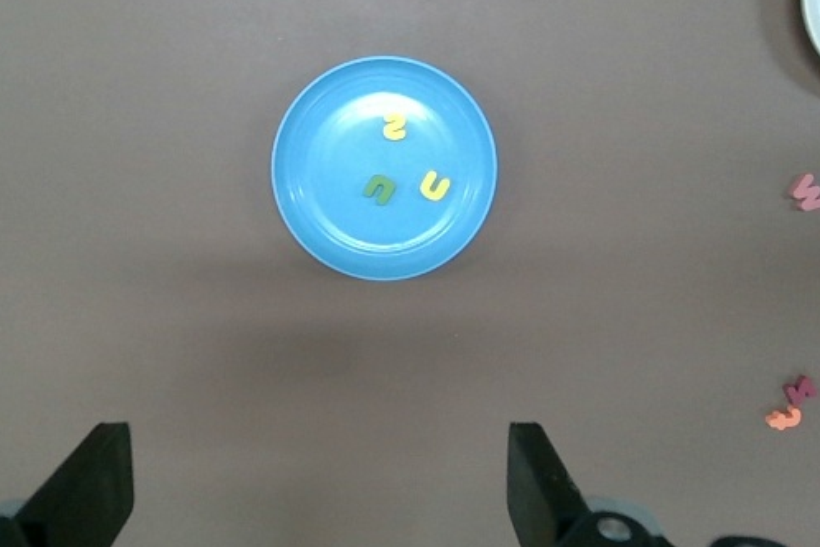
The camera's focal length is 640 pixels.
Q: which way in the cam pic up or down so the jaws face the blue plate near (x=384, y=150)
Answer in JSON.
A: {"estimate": "up"}
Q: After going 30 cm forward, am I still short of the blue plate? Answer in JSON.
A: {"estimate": true}
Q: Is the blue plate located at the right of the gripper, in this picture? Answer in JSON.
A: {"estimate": true}
